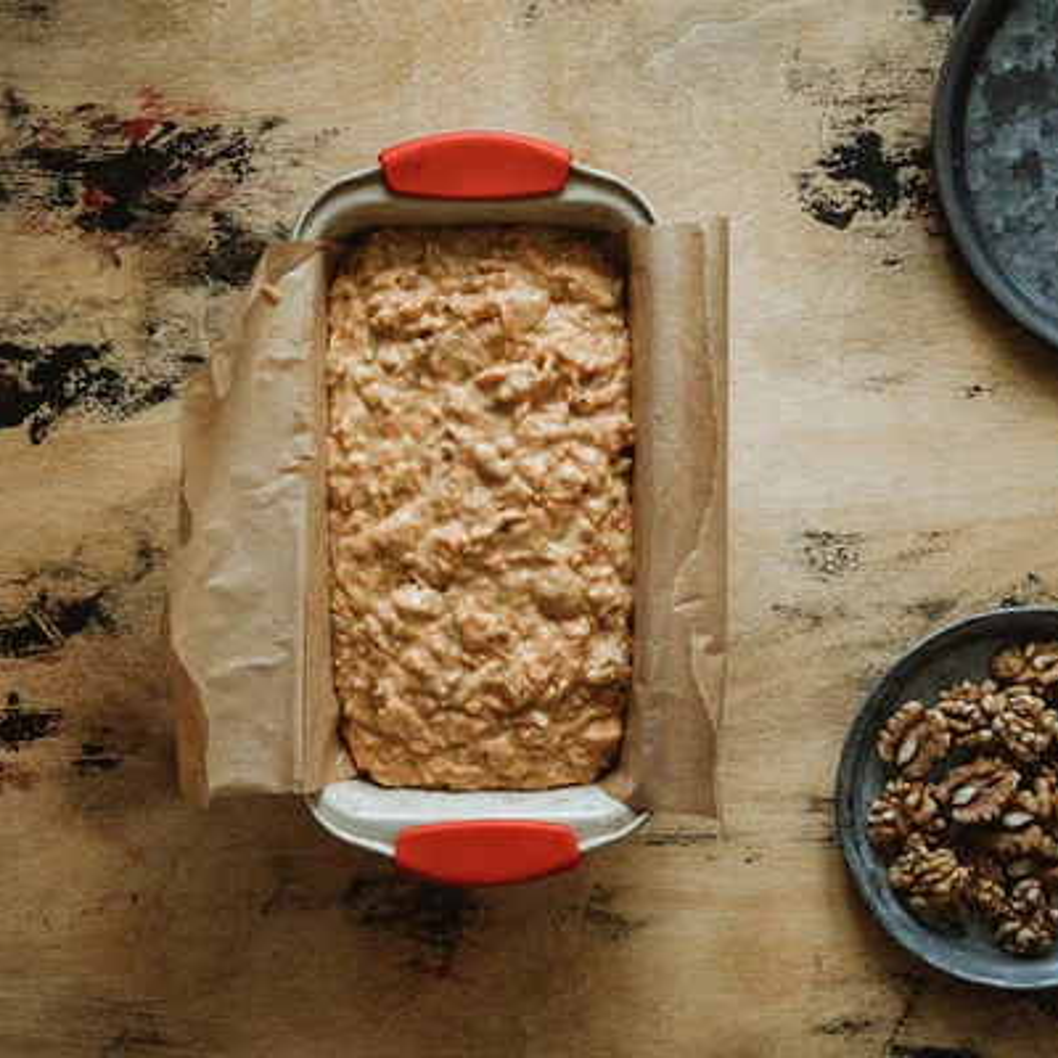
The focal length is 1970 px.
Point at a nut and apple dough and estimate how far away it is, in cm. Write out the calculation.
Position in the image: (482, 509)
Endpoints: (477, 228), (488, 789)
Span in the image = √((488 − 477)² + (789 − 228)²) = 561 px
True span ≈ 22.0 cm
Distance from the camera = focal length × true span ÷ span in the image = 1970 × 22.0 ÷ 561 = 77.3 cm
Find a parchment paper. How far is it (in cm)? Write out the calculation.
Position in the image: (286, 538)
Endpoints: (170, 591), (726, 474)
Span in the image = √((726 − 170)² + (591 − 474)²) = 568 px
True span ≈ 21.7 cm
Distance from the camera = focal length × true span ÷ span in the image = 1970 × 21.7 ÷ 568 = 75.3 cm
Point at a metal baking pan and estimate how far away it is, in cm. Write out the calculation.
Position in the image: (472, 202)
Endpoints: (472, 133), (472, 884)
Span in the image = 884 − 133 = 751 px
True span ≈ 28.9 cm
Distance from the camera = focal length × true span ÷ span in the image = 1970 × 28.9 ÷ 751 = 75.8 cm
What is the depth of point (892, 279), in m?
0.848
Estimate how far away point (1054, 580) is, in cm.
85.8
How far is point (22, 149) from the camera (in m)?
0.849
